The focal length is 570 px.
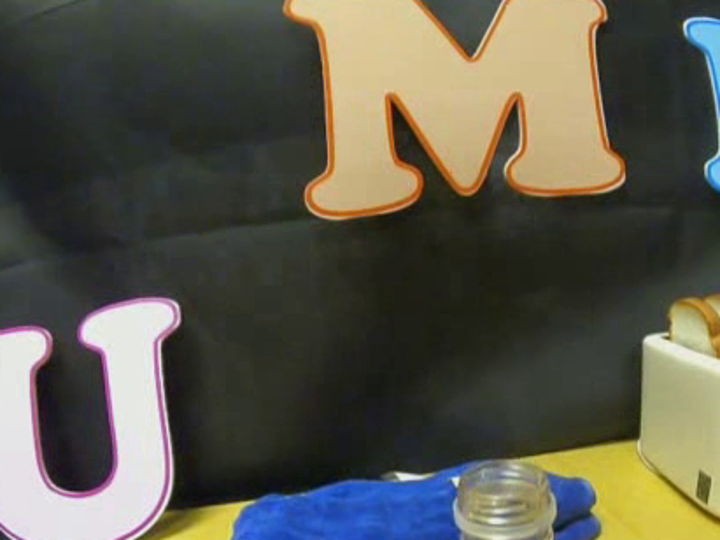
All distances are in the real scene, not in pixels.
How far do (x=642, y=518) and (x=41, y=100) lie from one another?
80.5cm

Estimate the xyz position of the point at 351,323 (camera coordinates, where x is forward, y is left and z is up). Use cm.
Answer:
(58.8, 0.9, -6.3)

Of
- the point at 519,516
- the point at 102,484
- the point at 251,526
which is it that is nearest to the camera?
the point at 519,516

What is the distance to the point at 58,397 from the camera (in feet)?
1.863

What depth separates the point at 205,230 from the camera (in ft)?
1.866

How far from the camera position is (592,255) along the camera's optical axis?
59.5cm

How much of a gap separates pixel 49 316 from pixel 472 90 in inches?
20.59

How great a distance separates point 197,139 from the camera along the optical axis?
22.05 inches

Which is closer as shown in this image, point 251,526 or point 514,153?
point 251,526

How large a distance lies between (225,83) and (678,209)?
53.1cm

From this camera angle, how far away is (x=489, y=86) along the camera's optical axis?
1.848 feet

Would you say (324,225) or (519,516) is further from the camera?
(324,225)

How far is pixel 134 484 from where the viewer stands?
519 mm

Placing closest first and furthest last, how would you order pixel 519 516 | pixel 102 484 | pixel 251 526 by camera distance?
pixel 519 516, pixel 251 526, pixel 102 484

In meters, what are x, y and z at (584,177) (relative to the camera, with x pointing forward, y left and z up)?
(0.584, -0.239, 0.127)

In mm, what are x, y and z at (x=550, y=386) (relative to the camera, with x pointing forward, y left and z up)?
(606, -220, -148)

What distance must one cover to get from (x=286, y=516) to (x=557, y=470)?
0.309 m

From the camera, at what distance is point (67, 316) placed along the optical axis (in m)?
0.567

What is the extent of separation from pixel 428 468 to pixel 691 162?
536 millimetres

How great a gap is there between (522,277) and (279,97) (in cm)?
34.1

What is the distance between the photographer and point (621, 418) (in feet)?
1.976

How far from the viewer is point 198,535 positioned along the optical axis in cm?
51.1

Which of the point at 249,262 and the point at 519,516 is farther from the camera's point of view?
the point at 249,262
